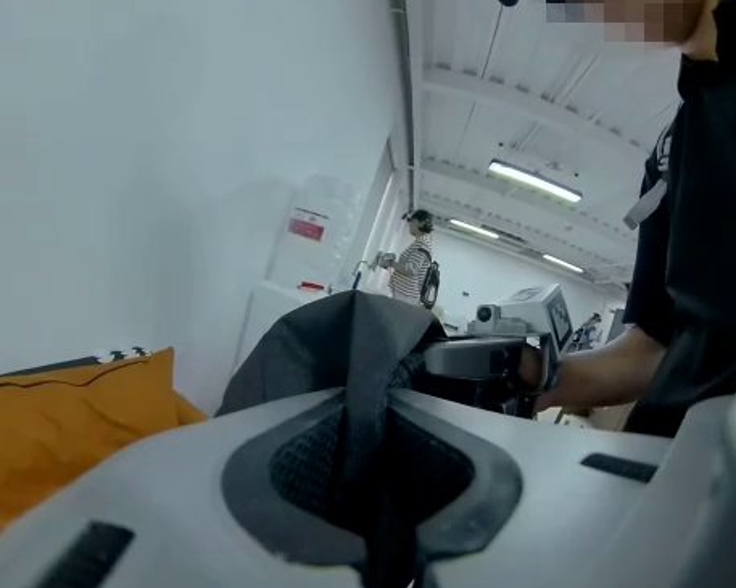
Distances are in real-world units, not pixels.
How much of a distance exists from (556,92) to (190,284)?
2730mm

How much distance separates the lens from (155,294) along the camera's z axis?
0.521 m

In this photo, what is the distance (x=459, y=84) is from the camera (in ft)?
5.184

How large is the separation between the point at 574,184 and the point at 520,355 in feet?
12.271

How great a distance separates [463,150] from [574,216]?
2146 mm

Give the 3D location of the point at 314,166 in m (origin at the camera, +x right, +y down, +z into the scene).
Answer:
(-0.257, -0.614, 1.066)

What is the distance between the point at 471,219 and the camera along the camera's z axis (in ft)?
15.277

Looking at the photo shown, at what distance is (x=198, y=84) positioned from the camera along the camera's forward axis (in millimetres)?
381

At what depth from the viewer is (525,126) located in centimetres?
191.6

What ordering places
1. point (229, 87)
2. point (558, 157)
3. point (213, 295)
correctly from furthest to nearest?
point (558, 157) > point (213, 295) > point (229, 87)

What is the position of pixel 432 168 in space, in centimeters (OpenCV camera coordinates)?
(104.1, -197.8, 350.1)

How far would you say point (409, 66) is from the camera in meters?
1.616

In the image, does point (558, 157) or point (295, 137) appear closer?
point (295, 137)

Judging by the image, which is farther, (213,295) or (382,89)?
(382,89)

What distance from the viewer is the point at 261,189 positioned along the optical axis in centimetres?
78.0

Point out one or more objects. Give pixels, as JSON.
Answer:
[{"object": "backpack", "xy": [318, 340]}]

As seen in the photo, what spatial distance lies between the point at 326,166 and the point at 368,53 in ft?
2.515

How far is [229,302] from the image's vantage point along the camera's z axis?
84.3 cm
